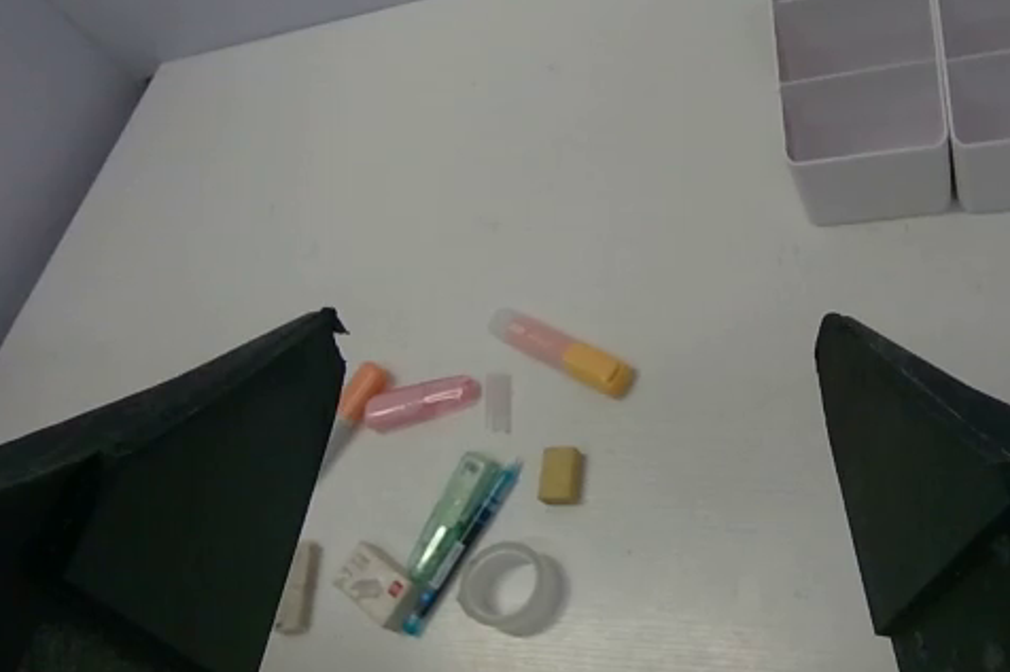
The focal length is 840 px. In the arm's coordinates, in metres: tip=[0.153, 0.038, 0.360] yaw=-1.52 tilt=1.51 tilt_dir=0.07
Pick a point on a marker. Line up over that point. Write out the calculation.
Marker: at (508, 478)
Spot straight below the gripper: (867, 653)
Gap right in the picture ≈ -0.205 m
Gap up in the picture ≈ 0.113 m
Picture right, in the arm's axes = (cos(yaw), sin(yaw)) = (cos(-1.52), sin(-1.52)) = (0.051, -0.999)
Picture up, in the arm's axes = (-sin(yaw), cos(yaw)) = (0.999, 0.051)
Move = gap right × picture right + gap up × picture up = -0.205 × (0.051, -0.999) + 0.113 × (0.999, 0.051) = (0.102, 0.211) m
Target = tip + move = (0.153, 0.038) + (0.102, 0.211) = (0.255, 0.249) m
Length of the move = √(0.102² + 0.211²) = 0.234 m
Already lined up (within 0.02 m)? 0.234 ≥ 0.02, so no
